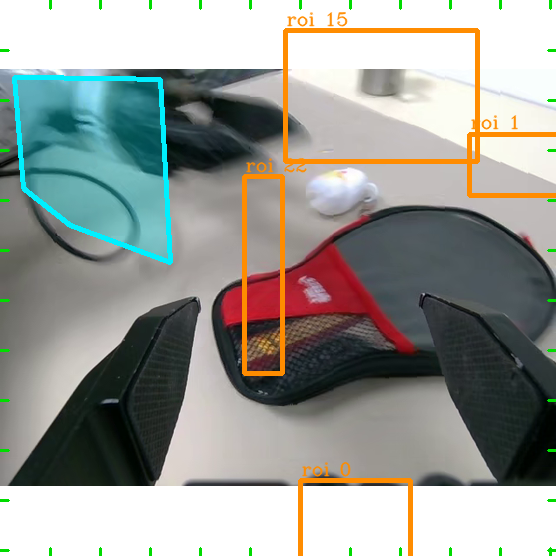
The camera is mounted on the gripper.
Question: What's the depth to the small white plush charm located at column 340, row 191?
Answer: About 0.345 meters

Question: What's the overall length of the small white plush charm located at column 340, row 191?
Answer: About 0.067 meters

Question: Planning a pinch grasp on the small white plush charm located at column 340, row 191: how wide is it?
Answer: About 0.047 meters

